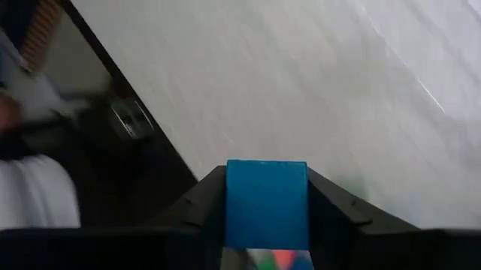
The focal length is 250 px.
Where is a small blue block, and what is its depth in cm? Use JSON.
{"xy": [266, 202], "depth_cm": 8.7}
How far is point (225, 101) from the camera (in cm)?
34.6
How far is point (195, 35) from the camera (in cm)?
33.5
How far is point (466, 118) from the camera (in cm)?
23.1
